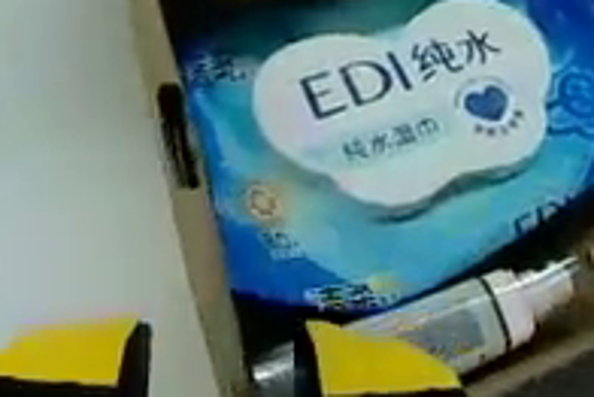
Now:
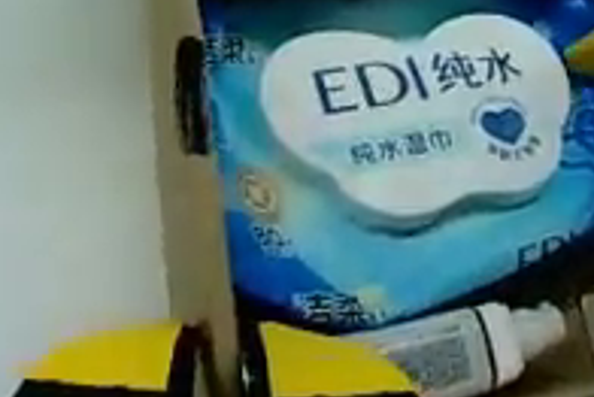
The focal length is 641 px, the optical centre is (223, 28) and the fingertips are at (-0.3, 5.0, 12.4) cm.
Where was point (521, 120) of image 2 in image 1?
[504, 96]
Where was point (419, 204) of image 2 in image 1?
[415, 190]
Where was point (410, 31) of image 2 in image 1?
[388, 26]
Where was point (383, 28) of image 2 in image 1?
[361, 27]
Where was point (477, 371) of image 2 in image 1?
[489, 337]
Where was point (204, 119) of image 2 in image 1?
[192, 151]
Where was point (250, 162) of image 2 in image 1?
[250, 174]
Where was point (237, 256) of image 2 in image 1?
[243, 264]
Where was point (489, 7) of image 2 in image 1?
out of view
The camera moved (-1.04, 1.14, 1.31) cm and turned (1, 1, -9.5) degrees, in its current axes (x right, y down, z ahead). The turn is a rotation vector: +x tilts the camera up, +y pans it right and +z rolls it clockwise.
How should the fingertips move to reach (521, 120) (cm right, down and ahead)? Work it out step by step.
In image 1: (504, 96)
Lens distortion: too large to triangulate
Depth by eye ~ 19.2 cm
Right of the camera ~ 9.7 cm
Down from the camera ~ 3.0 cm
Offset = (right, down, depth) - fingertips = (9.7, 3.0, 19.2) - (-0.3, 5.0, 12.4) = (10.0, -2.0, 6.8) cm
Between the fingers? no
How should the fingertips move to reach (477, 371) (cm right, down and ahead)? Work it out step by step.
In image 1: (489, 337)
Lens distortion: too large to triangulate
Depth by eye ~ 15.2 cm
Right of the camera ~ 7.2 cm
Down from the camera ~ 9.7 cm
Offset = (right, down, depth) - fingertips = (7.2, 9.7, 15.2) - (-0.3, 5.0, 12.4) = (7.5, 4.7, 2.8) cm
Between the fingers? no
